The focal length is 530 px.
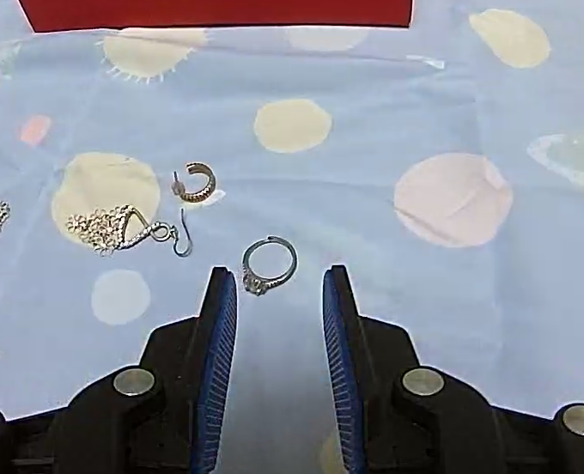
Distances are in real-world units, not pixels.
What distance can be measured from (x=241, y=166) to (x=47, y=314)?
4.14 inches

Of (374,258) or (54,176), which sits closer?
(374,258)

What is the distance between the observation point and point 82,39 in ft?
0.931

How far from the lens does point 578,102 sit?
0.226 m

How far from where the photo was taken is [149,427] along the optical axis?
78mm

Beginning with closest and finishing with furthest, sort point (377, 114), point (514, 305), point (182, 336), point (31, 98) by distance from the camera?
point (182, 336)
point (514, 305)
point (377, 114)
point (31, 98)

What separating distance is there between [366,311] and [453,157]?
0.079 metres

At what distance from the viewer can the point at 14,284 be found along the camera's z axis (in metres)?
0.209

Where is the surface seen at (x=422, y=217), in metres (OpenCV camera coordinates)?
(0.051, -0.007, 0.205)

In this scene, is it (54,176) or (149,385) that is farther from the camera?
(54,176)

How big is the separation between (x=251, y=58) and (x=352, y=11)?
61 mm

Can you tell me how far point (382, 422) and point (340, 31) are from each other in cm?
23.3

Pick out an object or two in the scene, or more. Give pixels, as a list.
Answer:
- silver ring (267, 263)

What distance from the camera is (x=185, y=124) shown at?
9.62 inches

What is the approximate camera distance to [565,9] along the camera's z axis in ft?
0.854

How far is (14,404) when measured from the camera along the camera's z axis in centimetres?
18.1

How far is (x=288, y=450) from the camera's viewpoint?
167mm

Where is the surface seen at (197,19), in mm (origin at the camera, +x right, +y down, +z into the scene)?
(-54, -122, 277)
